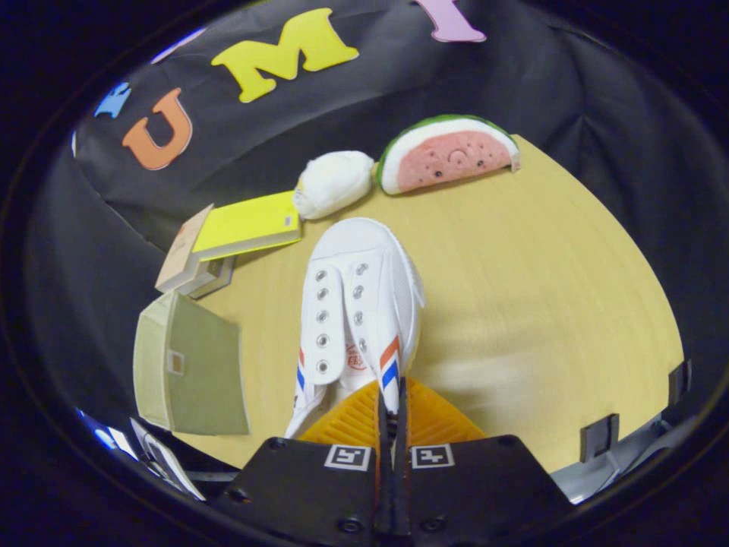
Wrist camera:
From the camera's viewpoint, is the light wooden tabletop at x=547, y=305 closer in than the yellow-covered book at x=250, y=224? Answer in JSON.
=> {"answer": true}
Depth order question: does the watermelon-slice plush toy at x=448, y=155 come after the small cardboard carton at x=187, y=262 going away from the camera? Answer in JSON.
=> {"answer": false}
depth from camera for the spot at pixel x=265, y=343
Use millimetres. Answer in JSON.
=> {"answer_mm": 401}
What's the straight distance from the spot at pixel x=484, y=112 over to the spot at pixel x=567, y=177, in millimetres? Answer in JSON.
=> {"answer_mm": 359}
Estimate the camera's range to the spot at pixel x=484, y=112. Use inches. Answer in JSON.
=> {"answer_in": 19.3}
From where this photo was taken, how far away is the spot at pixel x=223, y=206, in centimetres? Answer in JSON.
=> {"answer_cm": 73.8}
